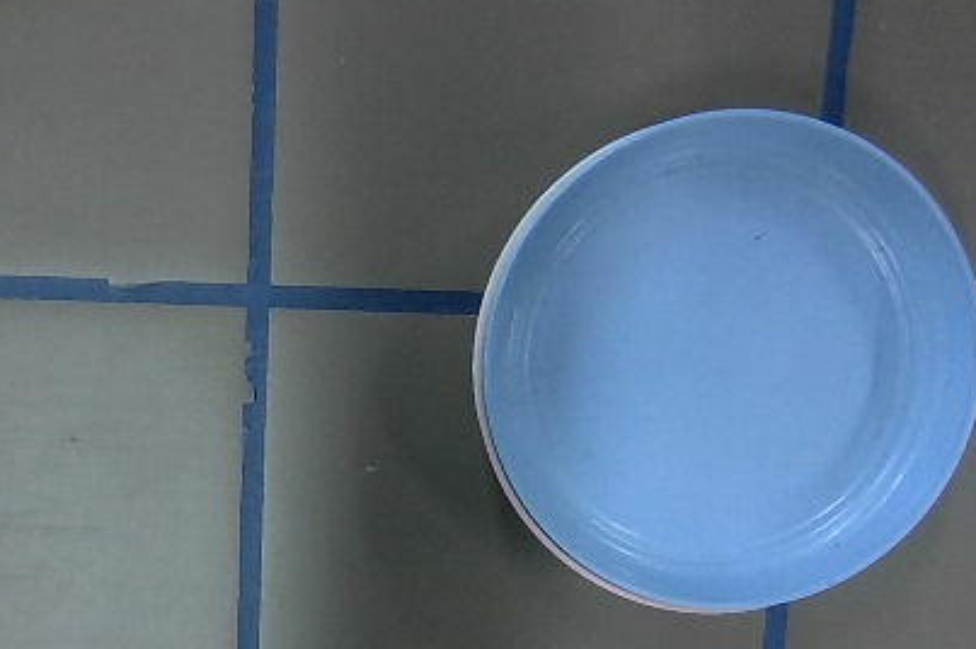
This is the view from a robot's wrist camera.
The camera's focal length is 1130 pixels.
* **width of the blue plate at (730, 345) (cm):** 21
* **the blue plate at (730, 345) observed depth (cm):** 50
